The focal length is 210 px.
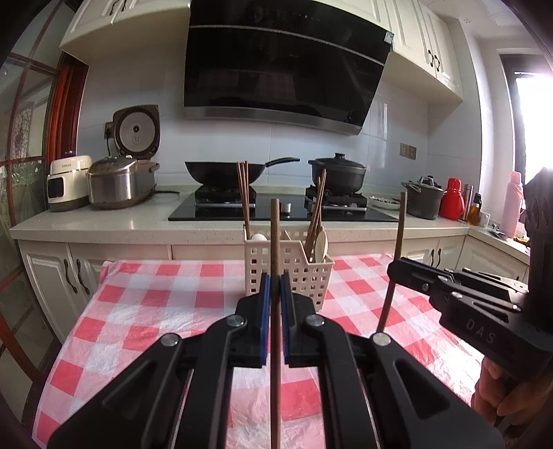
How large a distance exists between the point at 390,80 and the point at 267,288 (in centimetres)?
154.1

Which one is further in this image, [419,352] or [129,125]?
[129,125]

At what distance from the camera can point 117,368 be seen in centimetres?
18.8

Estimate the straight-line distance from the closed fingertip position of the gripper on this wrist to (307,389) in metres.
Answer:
0.20

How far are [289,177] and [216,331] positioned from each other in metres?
1.10

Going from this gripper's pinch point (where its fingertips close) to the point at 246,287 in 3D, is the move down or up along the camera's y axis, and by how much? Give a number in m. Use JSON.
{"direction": "down", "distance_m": 0.063}

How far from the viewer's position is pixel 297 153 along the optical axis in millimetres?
1083

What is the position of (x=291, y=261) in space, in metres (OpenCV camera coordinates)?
(0.024, 0.053, 0.328)

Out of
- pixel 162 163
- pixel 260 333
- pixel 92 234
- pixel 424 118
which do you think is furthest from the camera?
pixel 424 118

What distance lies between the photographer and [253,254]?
0.31 m

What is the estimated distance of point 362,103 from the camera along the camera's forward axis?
34.96 inches

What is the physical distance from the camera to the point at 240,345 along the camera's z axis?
0.07 meters

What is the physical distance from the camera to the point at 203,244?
0.50 metres

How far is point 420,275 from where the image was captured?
123 mm

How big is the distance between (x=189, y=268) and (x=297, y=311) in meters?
0.47

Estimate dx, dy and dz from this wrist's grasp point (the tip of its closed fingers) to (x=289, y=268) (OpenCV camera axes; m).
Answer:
(0.022, 0.030, 0.201)

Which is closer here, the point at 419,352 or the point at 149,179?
the point at 419,352

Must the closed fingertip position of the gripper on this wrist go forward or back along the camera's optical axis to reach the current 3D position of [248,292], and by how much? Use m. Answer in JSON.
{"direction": "forward", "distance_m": 0.204}

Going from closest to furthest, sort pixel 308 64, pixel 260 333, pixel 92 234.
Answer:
pixel 260 333 → pixel 92 234 → pixel 308 64

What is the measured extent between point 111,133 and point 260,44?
33.89 inches

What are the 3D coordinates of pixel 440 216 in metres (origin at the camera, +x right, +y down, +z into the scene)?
(0.923, -0.059, 0.939)

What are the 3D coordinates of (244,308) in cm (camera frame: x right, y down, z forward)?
(-1.4, 3.7, 9.3)

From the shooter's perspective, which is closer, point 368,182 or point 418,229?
point 418,229

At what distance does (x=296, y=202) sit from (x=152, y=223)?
1.818ft

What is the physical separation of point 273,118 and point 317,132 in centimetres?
28.3

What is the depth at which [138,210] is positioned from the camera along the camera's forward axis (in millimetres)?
623

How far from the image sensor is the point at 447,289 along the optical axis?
0.09m
